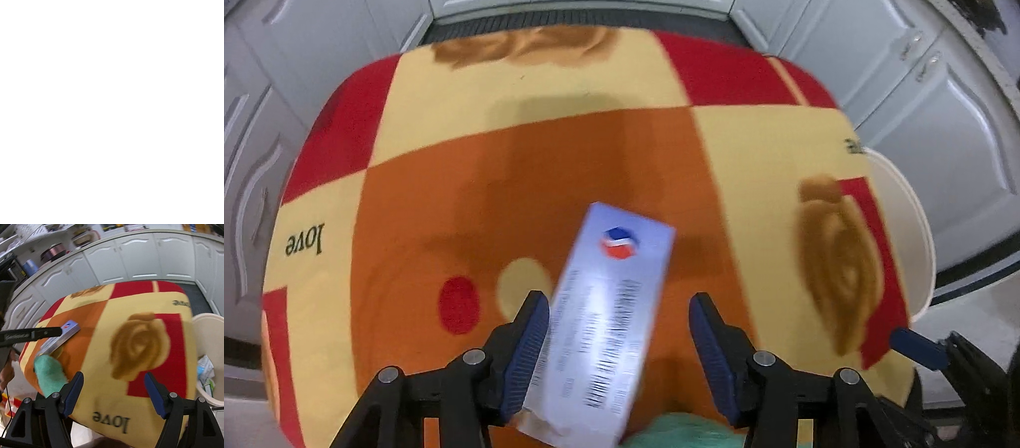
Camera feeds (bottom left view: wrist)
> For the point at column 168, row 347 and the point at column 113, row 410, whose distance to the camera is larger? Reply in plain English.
The point at column 168, row 347, I'd say.
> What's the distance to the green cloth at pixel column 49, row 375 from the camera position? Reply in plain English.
Roughly 15 cm from the viewpoint.
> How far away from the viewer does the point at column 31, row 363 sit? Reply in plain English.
25 cm.
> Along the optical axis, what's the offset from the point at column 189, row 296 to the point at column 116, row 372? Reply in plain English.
About -73 cm.
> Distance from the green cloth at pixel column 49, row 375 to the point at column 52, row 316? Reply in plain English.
32 cm
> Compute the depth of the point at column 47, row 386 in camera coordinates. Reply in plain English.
Depth: 14 cm.
